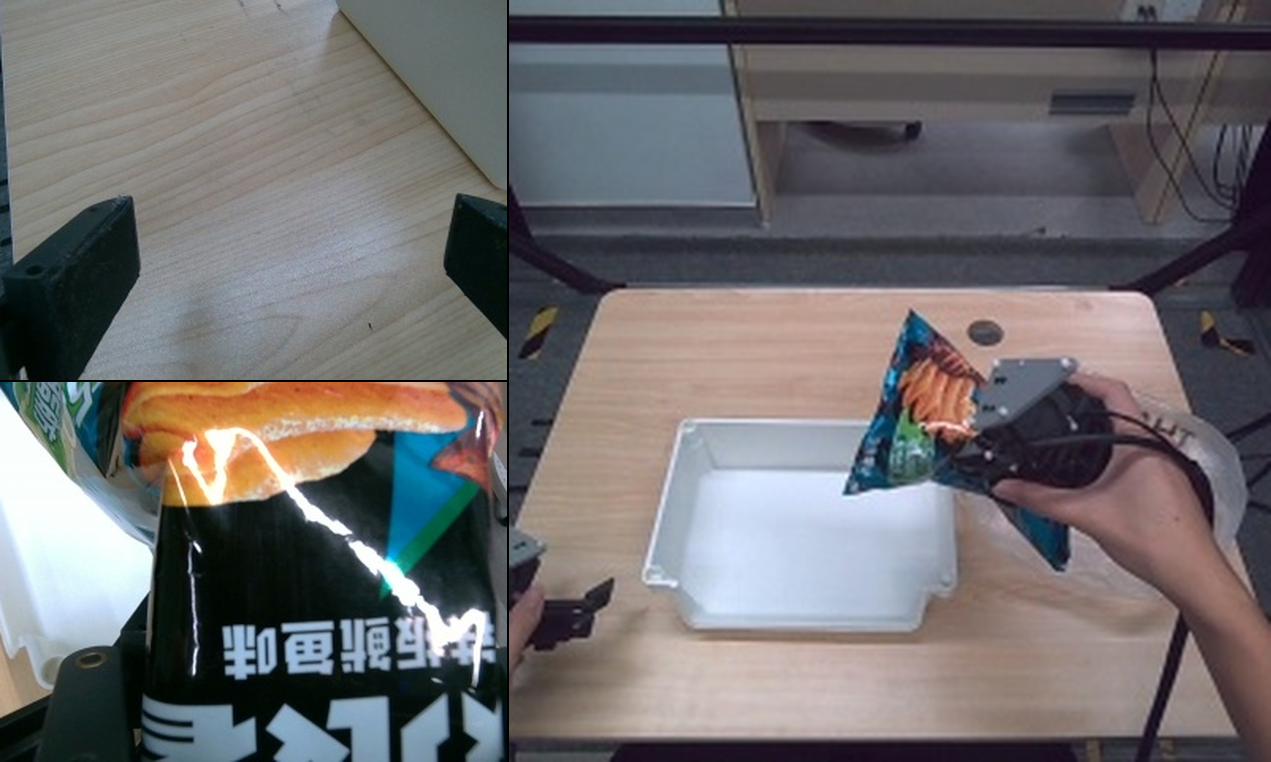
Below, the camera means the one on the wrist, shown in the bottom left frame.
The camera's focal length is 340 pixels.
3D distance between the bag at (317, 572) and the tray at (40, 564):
28.3 cm
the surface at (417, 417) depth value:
5.9 cm
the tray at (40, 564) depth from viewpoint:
27.6 cm
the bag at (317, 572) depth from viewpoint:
5.9 cm
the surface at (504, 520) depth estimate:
161.8 cm
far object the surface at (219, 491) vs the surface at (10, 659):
the surface at (10, 659)
